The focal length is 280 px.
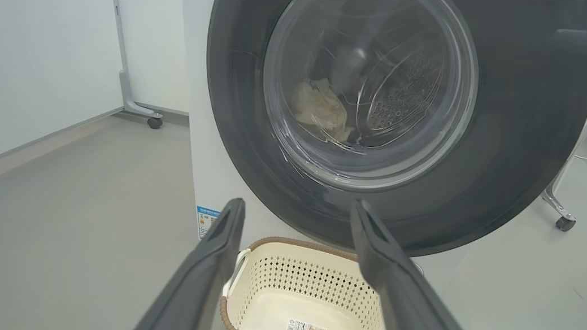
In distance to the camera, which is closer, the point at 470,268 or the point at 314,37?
the point at 314,37

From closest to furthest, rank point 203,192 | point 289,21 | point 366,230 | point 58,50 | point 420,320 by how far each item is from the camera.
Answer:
point 420,320, point 366,230, point 289,21, point 203,192, point 58,50

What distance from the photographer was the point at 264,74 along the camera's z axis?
472 millimetres

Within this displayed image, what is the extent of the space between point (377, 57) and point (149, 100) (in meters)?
1.335

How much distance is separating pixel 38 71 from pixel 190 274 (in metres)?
1.303

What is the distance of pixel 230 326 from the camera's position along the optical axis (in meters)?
0.407

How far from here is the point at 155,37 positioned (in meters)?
1.247

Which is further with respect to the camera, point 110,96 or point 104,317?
point 110,96

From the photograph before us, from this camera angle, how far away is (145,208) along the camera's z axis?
2.746 ft

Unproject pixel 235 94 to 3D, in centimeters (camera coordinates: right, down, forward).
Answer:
(-9.6, -11.8, 46.3)

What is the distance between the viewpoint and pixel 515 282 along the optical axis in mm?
734

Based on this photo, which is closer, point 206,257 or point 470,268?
point 206,257

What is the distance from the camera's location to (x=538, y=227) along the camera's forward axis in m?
0.978

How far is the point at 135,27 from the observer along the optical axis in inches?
49.11

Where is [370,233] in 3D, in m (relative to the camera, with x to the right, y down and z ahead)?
(0.024, 0.021, 0.085)

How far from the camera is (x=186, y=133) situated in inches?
53.02

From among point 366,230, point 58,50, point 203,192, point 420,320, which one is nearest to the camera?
point 420,320

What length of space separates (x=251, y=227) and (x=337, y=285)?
0.748 ft

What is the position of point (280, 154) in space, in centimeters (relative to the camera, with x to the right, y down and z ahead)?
(-2.3, -1.8, 50.6)

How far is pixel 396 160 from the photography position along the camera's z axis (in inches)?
18.96

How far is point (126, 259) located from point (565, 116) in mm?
837

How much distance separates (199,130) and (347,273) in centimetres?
41.8

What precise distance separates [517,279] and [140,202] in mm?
1135
